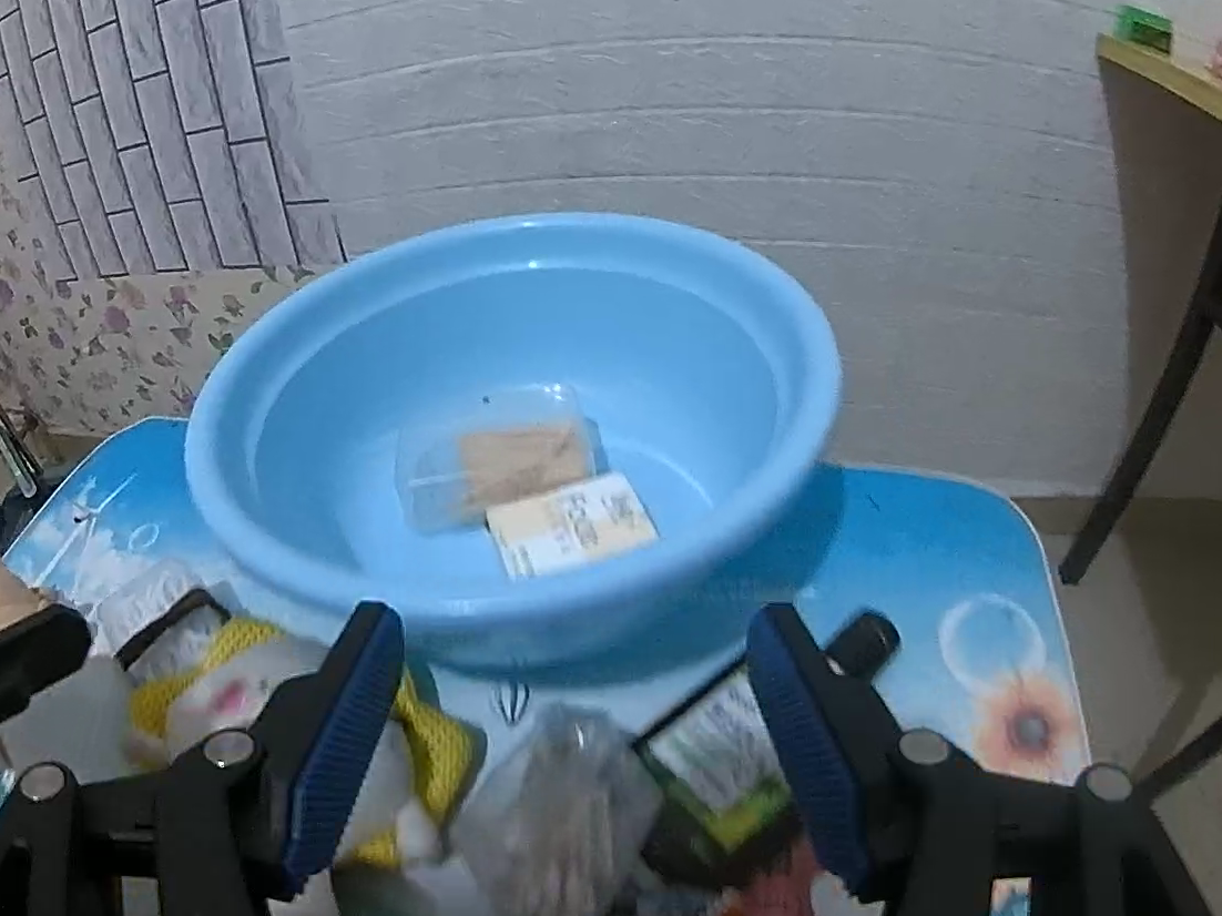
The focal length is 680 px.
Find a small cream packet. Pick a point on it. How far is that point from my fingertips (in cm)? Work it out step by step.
Where the fingertips would meet: at (581, 621), depth ≈ 12.9 cm
Small cream packet: at (573, 532), depth ≈ 26.7 cm
Ahead = object depth − fingertip depth = 26.7 − 12.9 = 13.8 cm
Right of the fingertips ≈ -0.2 cm
Down from the fingertips ≈ 0.2 cm
Total distance = √(ahead² + right² + down²) = √(13.8² + (-0.2)² + 0.2²) = 13.8 cm
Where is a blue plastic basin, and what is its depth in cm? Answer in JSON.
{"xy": [318, 353], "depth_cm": 31.0}
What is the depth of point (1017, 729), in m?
0.197
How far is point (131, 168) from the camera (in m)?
0.767
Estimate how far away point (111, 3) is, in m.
0.597
